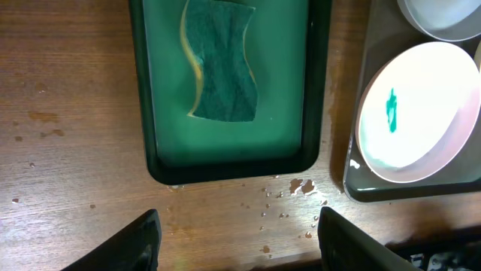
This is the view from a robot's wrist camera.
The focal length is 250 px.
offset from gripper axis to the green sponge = left by 25 mm / up by 67 mm
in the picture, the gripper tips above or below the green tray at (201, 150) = below
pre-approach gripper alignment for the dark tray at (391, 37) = right by 189 mm / up by 50 mm
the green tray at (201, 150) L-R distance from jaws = left by 47 mm
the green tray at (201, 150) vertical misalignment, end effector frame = down by 69 mm
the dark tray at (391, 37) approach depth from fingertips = 257 mm
